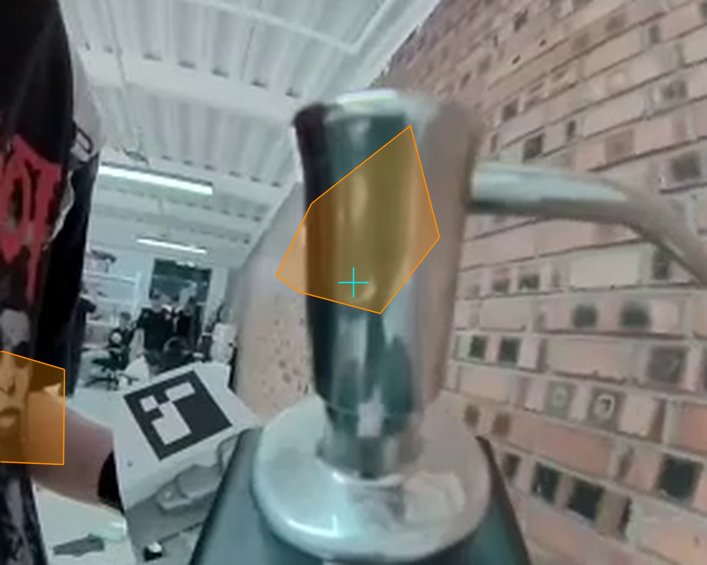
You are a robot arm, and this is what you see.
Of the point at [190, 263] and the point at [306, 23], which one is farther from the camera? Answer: the point at [190, 263]
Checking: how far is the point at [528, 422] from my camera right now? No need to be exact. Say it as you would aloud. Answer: four hundred ninety-eight millimetres
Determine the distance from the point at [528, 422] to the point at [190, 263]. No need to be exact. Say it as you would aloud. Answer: five thousand one hundred seventy millimetres
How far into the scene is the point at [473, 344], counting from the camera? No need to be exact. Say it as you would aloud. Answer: six hundred eighty millimetres
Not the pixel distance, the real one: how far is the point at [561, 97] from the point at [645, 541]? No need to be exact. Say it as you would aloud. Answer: seven hundred seventeen millimetres
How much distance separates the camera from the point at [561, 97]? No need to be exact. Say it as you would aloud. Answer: six hundred forty-four millimetres
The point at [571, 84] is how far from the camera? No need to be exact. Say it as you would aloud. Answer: six hundred twenty-three millimetres
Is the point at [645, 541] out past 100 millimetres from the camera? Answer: yes
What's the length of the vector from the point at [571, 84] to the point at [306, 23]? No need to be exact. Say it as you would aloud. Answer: one thousand nine hundred seventy-six millimetres
